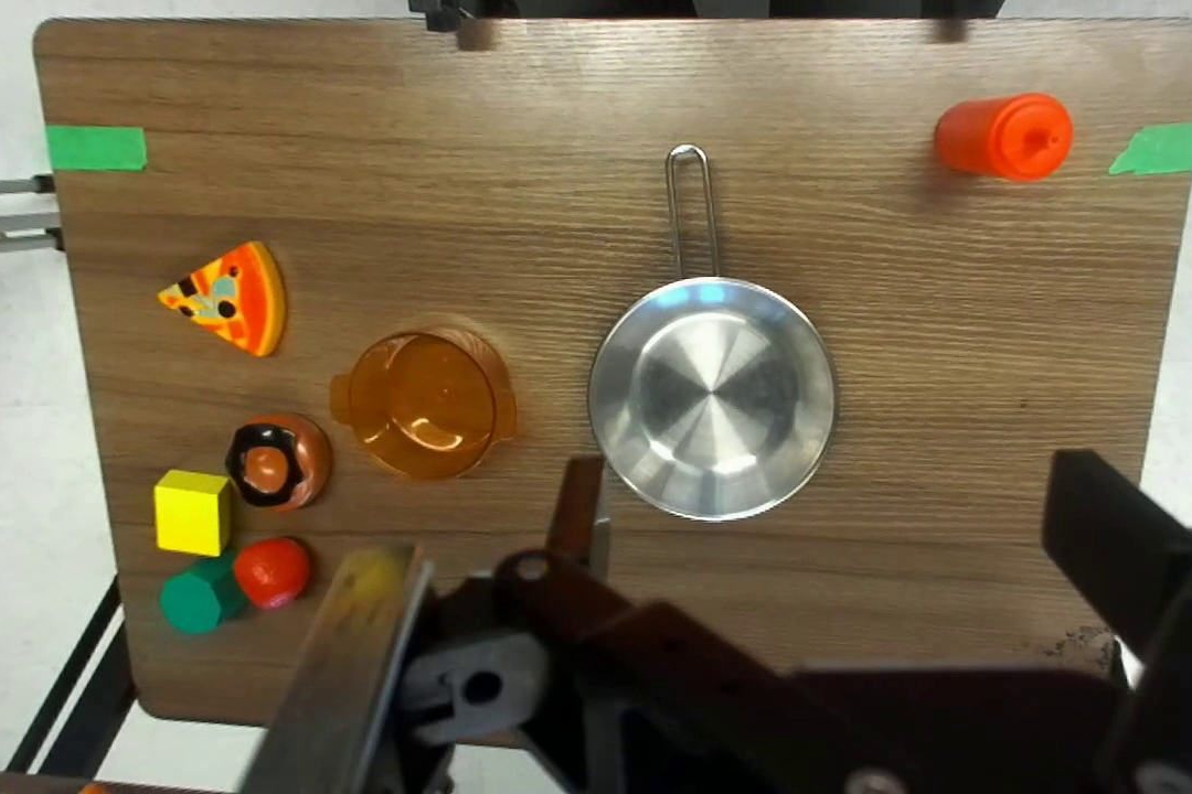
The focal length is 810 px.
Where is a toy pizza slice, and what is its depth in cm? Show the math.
Pixel: (233, 299)
Edges: (206, 263), (259, 356)
Size in pixels = sqrt((259 - 206)^2 + (356 - 263)^2) = 107 px
True size ≈ 5.8 cm
Depth = focal length * true size / size in pixels = 810 * 5.8 / 107 = 43.9 cm
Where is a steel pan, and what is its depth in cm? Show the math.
Pixel: (712, 398)
Edges: (628, 310), (835, 384)
Size in pixels = sqrt((835 - 628)^2 + (384 - 310)^2) = 220 px
True size ≈ 11.9 cm
Depth = focal length * true size / size in pixels = 810 * 11.9 / 220 = 43.8 cm
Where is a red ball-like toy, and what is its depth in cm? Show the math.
Pixel: (274, 572)
Edges: (263, 540), (288, 603)
Size in pixels = sqrt((288 - 263)^2 + (603 - 540)^2) = 68 px
True size ≈ 4.1 cm
Depth = focal length * true size / size in pixels = 810 * 4.1 / 68 = 48.8 cm
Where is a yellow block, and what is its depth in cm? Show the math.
Pixel: (192, 514)
Edges: (187, 554), (197, 472)
Size in pixels = sqrt((197 - 187)^2 + (554 - 472)^2) = 83 px
True size ≈ 5.0 cm
Depth = focal length * true size / size in pixels = 810 * 5.0 / 83 = 48.8 cm
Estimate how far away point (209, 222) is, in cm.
46.5
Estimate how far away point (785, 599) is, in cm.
49.3
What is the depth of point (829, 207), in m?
0.434
